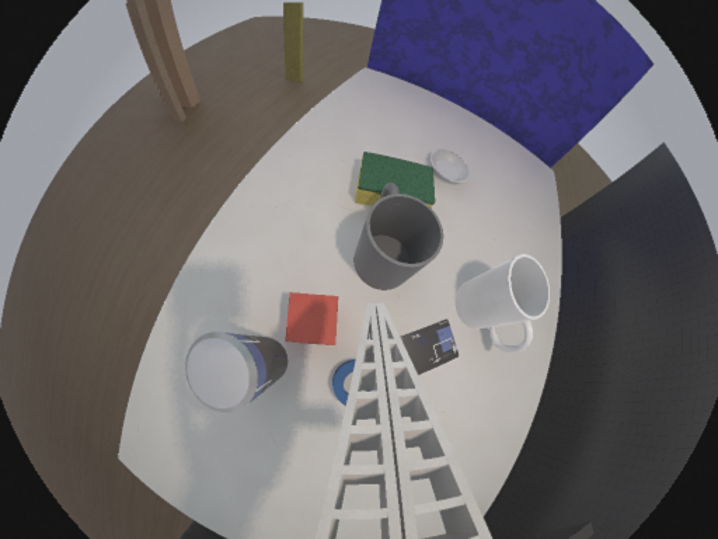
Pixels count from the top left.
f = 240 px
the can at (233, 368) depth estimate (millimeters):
120
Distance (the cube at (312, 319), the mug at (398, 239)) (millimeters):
153
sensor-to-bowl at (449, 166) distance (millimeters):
366
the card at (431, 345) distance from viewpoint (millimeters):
274
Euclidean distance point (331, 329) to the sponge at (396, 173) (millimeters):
215
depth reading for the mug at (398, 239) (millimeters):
301
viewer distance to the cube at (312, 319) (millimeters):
219
